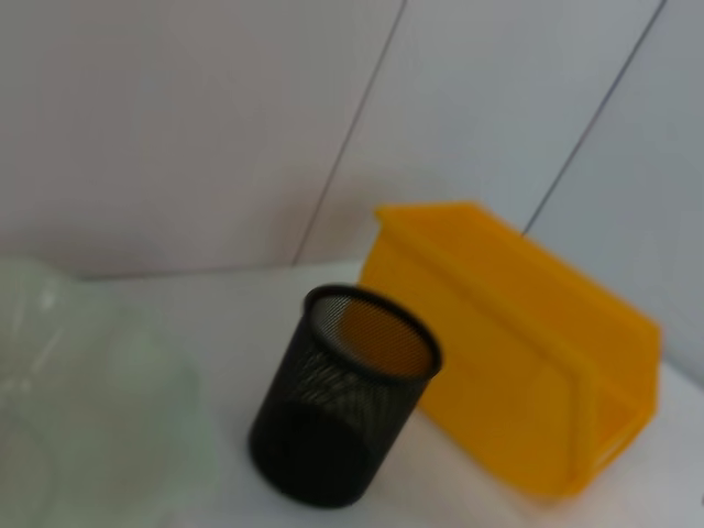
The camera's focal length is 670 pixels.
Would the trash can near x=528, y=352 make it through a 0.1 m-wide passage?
No.
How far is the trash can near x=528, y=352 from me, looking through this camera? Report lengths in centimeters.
47.4
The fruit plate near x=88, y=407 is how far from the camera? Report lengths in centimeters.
39.0
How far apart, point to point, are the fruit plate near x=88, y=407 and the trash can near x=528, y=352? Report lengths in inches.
11.4
